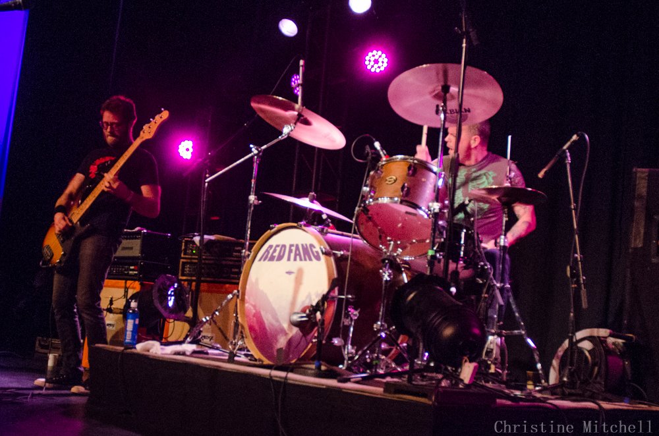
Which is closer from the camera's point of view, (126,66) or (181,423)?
(181,423)

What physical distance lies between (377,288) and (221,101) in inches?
204

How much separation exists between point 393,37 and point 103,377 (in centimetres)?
475

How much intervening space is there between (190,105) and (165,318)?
11.3 feet

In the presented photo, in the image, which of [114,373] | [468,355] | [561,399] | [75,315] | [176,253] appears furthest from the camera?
[176,253]

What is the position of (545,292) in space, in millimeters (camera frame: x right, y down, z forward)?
(1948, 675, 5234)

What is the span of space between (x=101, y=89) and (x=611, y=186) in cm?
595

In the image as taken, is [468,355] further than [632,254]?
No

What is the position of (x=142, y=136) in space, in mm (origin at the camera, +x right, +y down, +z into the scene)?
(-1547, -677, 4785)

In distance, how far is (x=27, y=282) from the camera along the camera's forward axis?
23.7 feet

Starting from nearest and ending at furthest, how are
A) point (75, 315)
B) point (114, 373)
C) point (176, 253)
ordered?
point (114, 373)
point (75, 315)
point (176, 253)

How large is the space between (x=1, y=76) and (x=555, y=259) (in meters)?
4.97

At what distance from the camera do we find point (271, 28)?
7598mm

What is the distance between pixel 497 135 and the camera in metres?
5.71

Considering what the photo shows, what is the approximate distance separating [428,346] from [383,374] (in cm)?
29

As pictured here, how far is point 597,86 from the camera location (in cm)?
515

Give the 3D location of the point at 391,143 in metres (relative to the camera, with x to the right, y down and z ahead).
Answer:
(0.72, -0.87, 6.77)

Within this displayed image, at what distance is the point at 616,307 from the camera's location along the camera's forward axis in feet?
15.7

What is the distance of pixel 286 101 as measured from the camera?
4215 millimetres

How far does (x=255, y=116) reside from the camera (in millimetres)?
6543

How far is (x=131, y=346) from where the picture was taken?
13.1ft

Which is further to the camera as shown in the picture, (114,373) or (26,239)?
(26,239)

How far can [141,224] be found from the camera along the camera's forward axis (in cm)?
773
